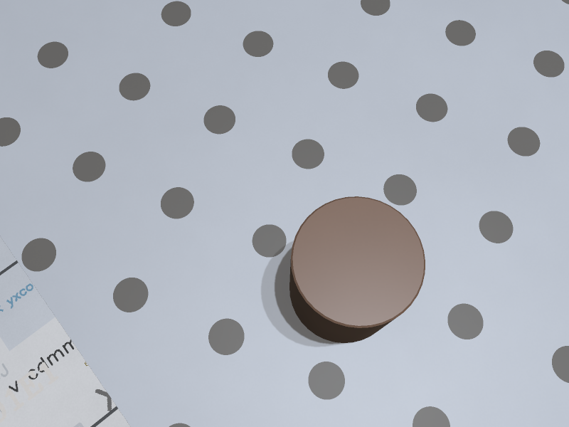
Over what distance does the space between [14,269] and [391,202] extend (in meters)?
0.175

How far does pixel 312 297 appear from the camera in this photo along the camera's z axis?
199mm

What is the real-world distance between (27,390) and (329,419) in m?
0.129

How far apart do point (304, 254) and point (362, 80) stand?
0.123 meters

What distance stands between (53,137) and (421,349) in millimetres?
199

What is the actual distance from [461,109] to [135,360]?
0.194m

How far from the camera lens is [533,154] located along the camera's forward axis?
0.278 m

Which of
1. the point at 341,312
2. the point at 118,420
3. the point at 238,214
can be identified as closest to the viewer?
the point at 341,312

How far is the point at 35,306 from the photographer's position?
25.5 cm

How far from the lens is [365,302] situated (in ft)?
0.653

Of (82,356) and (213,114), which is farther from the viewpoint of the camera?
(213,114)

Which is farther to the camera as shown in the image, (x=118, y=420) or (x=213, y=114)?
(x=213, y=114)

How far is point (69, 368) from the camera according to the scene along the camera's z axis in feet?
0.811

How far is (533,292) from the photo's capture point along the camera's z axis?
25.7 cm

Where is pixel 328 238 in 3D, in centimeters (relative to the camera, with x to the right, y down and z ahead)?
(1.6, 0.9, 20.6)

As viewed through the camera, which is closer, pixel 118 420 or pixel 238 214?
pixel 118 420

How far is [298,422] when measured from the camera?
241mm

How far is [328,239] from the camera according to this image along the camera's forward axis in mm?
206

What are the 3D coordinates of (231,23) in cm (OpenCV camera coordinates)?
(-2.8, -9.9, 30.1)

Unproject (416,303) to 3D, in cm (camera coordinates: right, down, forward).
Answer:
(5.9, 4.0, 25.6)

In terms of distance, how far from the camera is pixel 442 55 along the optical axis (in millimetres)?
295

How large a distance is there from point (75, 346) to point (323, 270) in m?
0.121

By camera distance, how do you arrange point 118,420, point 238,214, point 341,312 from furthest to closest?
point 238,214 > point 118,420 > point 341,312
